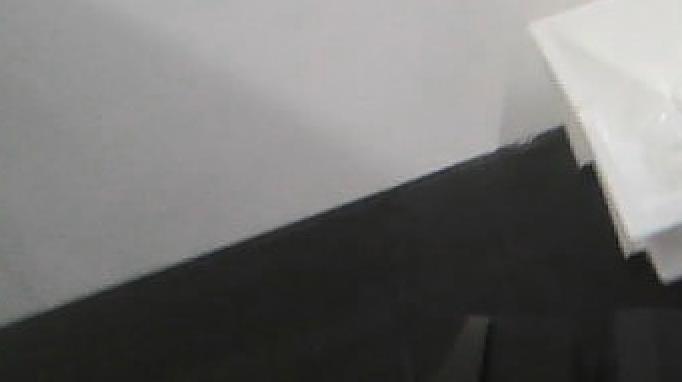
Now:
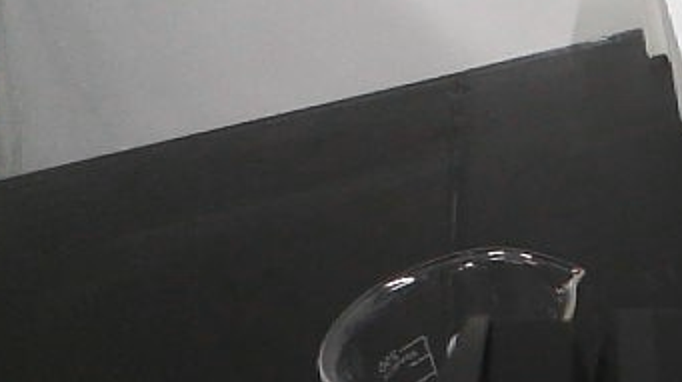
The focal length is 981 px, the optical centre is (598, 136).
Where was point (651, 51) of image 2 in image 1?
[579, 159]
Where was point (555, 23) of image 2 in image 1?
[479, 131]
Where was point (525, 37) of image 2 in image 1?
[452, 147]
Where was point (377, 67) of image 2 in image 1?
[304, 194]
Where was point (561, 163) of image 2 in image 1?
[508, 306]
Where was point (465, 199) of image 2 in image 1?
[417, 357]
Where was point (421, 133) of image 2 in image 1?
[360, 272]
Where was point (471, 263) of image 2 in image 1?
out of view
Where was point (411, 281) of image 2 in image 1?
out of view
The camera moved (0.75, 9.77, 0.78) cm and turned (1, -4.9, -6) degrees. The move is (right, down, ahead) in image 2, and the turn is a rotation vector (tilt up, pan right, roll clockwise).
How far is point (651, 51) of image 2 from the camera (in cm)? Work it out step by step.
Match in image 1: (579, 159)
Lens distortion: small
Corrected for the turn = (579, 159) rotated by (-1, 4.9, 6) degrees = (660, 178)
Shift in y = 178 - 51 = 127 px
Pixels from centre = 178 - 136 = 42 px
Depth = (focal length * move down - pixels from centre * move ahead) / shift = (981 * 9.77 - 42 * 0.78) / 127 = (9584.37 - 32.76) / 127 = 9551.61 / 127 = 75.2 cm
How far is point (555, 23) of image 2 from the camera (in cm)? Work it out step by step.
Match in image 1: (479, 131)
Lens distortion: small
Corrected for the turn = (479, 131) rotated by (-1, 4.9, 6) degrees = (564, 140)
Shift in y = 140 - 23 = 117 px
Pixels from centre = 140 - 136 = 4 px
Depth = (focal length * move down - pixels from centre * move ahead) / shift = (981 * 9.77 - 4 * 0.78) / 117 = (9584.37 - 3.12) / 117 = 9581.25 / 117 = 81.9 cm
